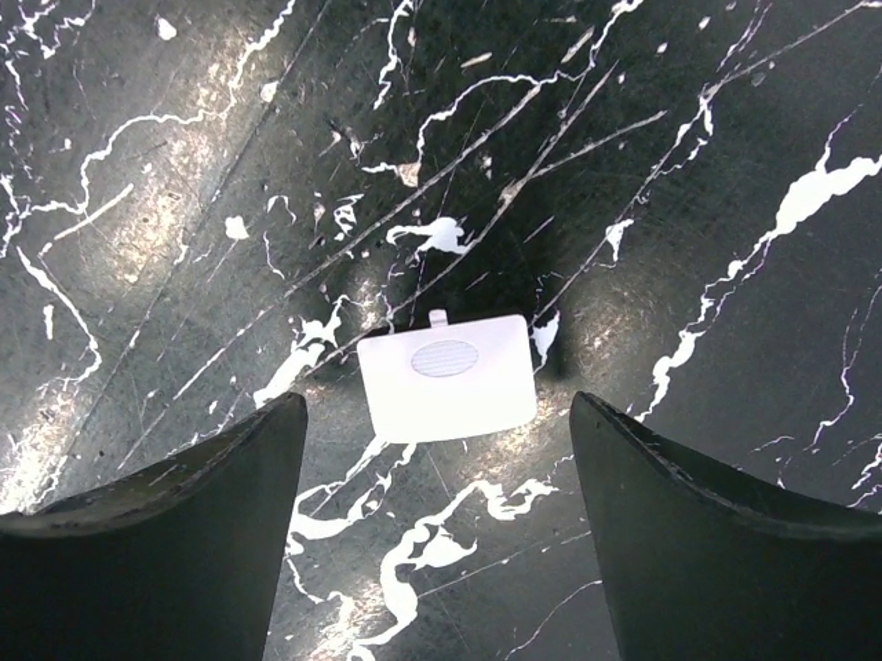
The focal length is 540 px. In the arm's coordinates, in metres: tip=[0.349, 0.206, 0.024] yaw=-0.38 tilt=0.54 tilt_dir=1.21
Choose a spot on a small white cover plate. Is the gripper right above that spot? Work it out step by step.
Small white cover plate: pixel (473, 389)
Going straight down, the gripper lands at: (441, 388)
Gap right in the image ≈ 0.010 m
Gap up in the image ≈ 0.000 m
Image right, in the arm's axes = (cos(yaw), sin(yaw)) = (cos(-0.38), sin(-0.38)) = (0.929, -0.371)
Image up, in the arm's axes = (-sin(yaw), cos(yaw)) = (0.371, 0.929)
Move = gap right × image right + gap up × image up = 0.010 × (0.929, -0.371) + 0.000 × (0.371, 0.929) = (0.009, -0.004) m
New position = tip + move = (0.349, 0.206) + (0.009, -0.004) = (0.358, 0.202) m
Length of the move = √(0.009² + (-0.004)²) = 0.010 m
Lined up (within 0.02 m)? 0.010 < 0.02, so yes
